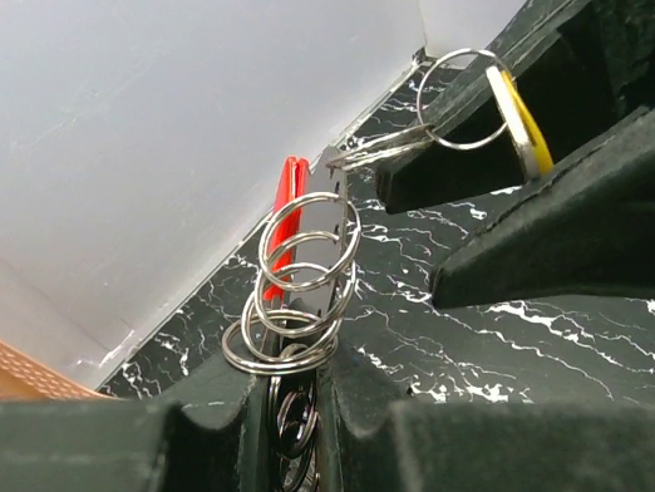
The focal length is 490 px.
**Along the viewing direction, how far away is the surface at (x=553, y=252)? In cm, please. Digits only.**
9.0

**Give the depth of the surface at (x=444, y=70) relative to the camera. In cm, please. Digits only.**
88.4

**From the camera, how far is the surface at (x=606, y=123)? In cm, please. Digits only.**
11.8

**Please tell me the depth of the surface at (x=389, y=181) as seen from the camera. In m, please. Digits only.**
0.117

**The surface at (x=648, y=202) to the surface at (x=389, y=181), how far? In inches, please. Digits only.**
2.0

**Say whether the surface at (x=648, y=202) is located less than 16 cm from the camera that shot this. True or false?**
true

